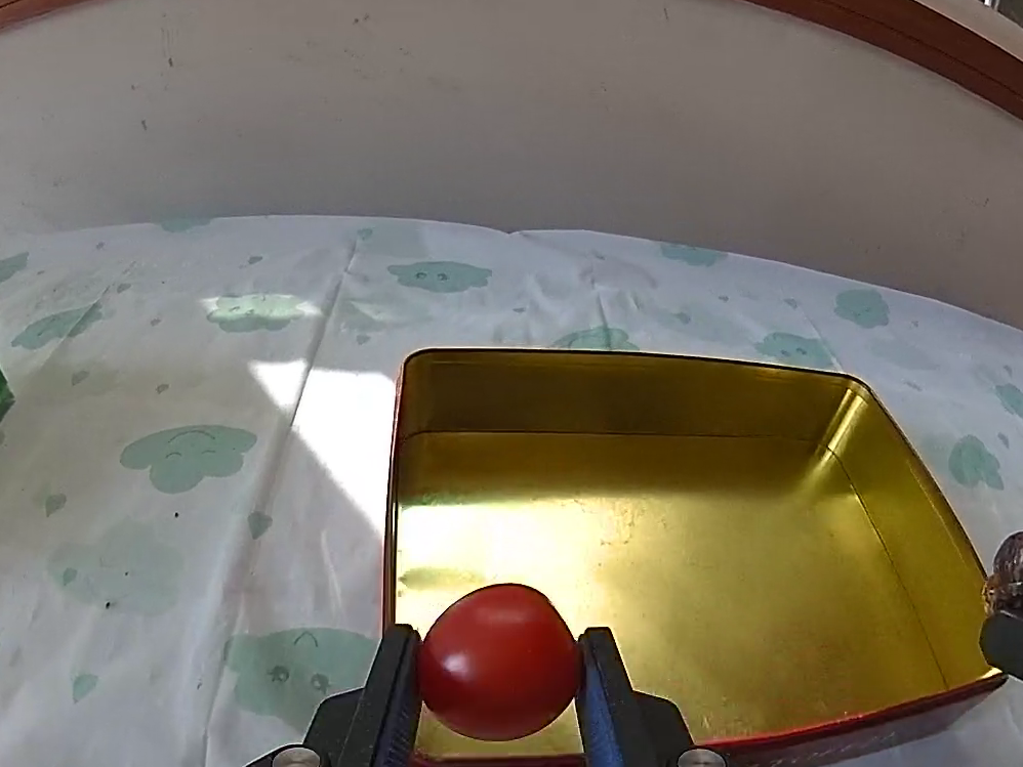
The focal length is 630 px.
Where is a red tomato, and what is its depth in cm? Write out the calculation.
Pixel: (500, 656)
Endpoints: (435, 713), (560, 617)
Apparent size = √((560 − 435)² + (713 − 617)²) = 158 px
Actual size ≈ 2.9 cm
Distance from the camera = focal length × actual size ÷ apparent size = 630 × 2.9 ÷ 158 = 11.6 cm
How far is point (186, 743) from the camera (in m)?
0.183
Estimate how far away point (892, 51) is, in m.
0.415
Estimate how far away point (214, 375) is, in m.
0.318
